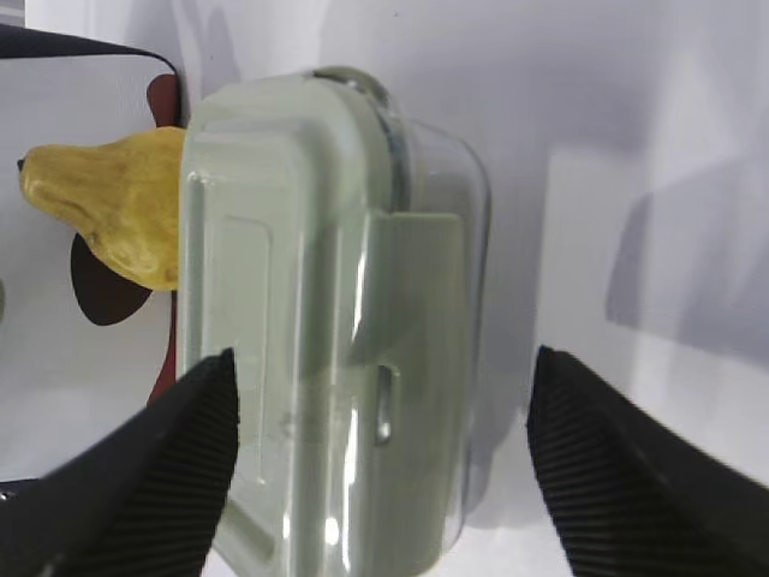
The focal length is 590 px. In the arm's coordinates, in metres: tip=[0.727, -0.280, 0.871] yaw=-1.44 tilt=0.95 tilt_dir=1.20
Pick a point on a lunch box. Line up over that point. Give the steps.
Lunch box: pixel (337, 325)
Spot straight below the gripper: (413, 383)
Gap right in the picture ~ -0.012 m
Gap up in the picture ~ 0.013 m
Picture right, in the arm's axes = (cos(yaw), sin(yaw)) = (cos(-1.44), sin(-1.44)) = (0.130, -0.991)
Picture up, in the arm's axes = (-sin(yaw), cos(yaw)) = (0.991, 0.130)
Move = gap right * picture right + gap up * picture up = -0.012 * (0.130, -0.991) + 0.013 * (0.991, 0.130) = (0.011, 0.014) m
New position = tip + move = (0.727, -0.280) + (0.011, 0.014) = (0.738, -0.266) m
Length of the move = sqrt(0.011**2 + 0.014**2) = 0.018 m
Lined up already (within 0.02 m)? 0.018 < 0.02, so yes
